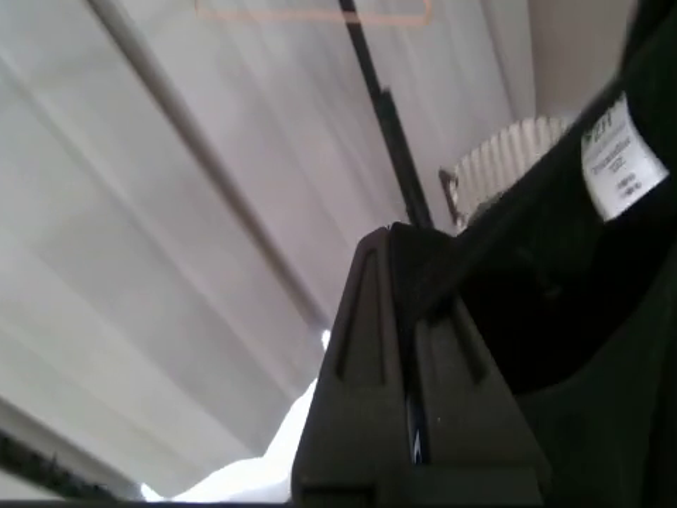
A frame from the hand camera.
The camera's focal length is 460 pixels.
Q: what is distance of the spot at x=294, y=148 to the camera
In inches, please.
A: 39.7 inches
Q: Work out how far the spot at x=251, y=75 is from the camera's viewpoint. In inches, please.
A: 35.5 inches
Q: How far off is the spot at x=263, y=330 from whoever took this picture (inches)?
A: 44.9 inches
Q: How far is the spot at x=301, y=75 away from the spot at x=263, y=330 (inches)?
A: 23.6 inches
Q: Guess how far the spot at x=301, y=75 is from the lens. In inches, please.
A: 37.5 inches
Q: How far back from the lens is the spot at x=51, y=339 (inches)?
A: 34.1 inches
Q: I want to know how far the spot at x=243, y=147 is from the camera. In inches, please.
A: 37.4 inches
